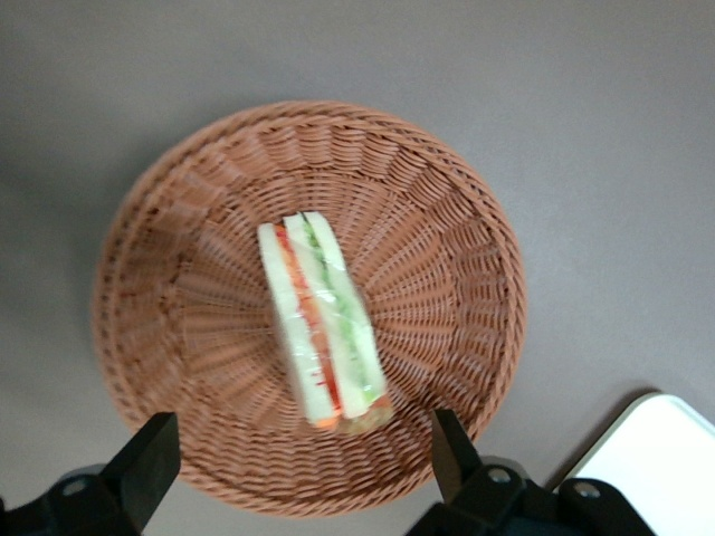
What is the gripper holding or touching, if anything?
nothing that can be seen

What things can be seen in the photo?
wicker basket, wrapped sandwich, white object, gripper fingers, grey surface

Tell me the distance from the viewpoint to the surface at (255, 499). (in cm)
31.1 cm

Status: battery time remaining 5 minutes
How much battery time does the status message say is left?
5 minutes

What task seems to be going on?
The gripper seems to be picking up a sandwich from a basket or has just put it there.

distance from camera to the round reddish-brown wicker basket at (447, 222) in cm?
31.7 cm

